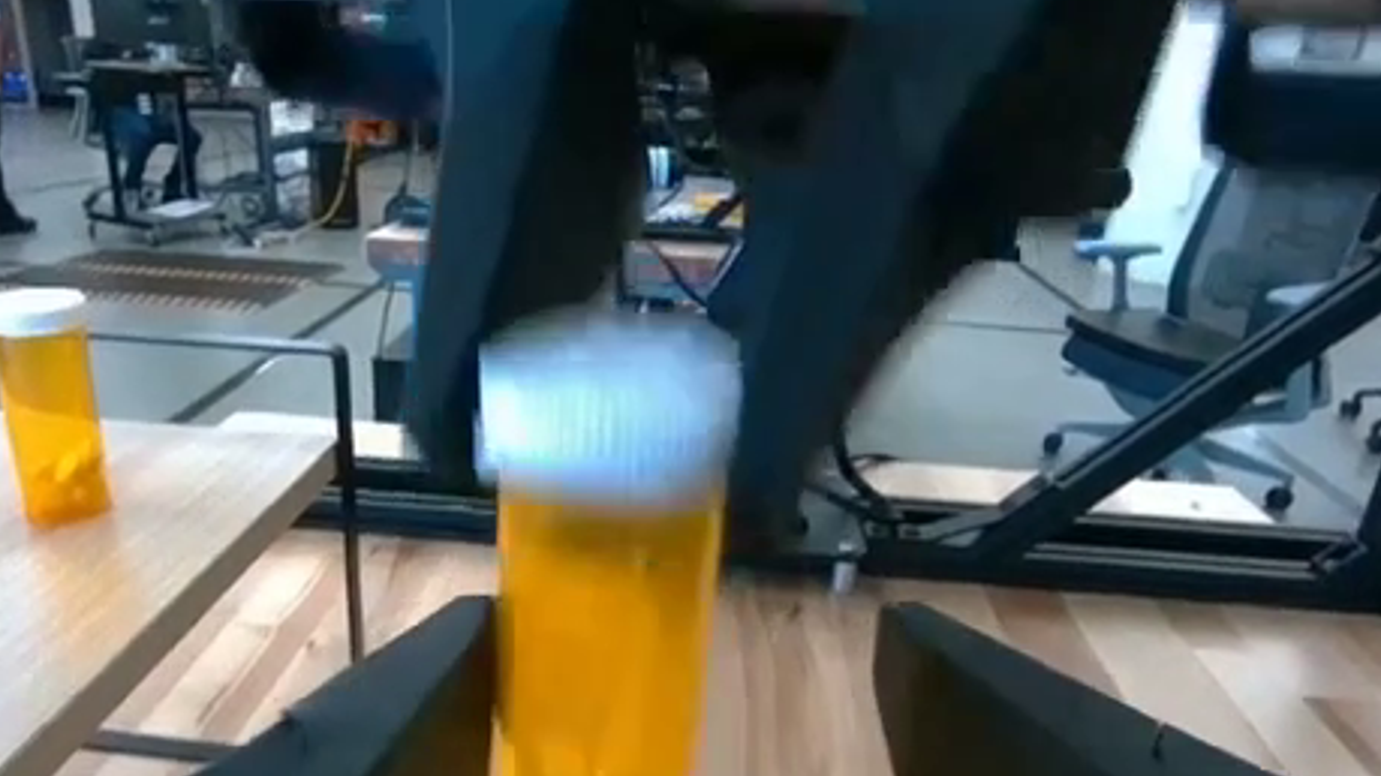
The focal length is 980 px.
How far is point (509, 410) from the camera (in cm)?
9.2
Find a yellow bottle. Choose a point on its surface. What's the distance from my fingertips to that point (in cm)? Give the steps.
Where the fingertips would meet: at (707, 648), depth ≈ 11.0 cm
Yellow bottle: at (31, 329), depth ≈ 25.7 cm
Ahead = object depth - fingertip depth = 25.7 - 11.0 = 14.7 cm
Right of the fingertips ≈ -16.6 cm
Down from the fingertips ≈ -5.8 cm
Distance = √(ahead² + right² + down²) = √(14.7² + (-16.6)² + (-5.8)²) = 22.9 cm
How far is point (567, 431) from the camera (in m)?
0.09
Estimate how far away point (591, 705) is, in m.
0.10
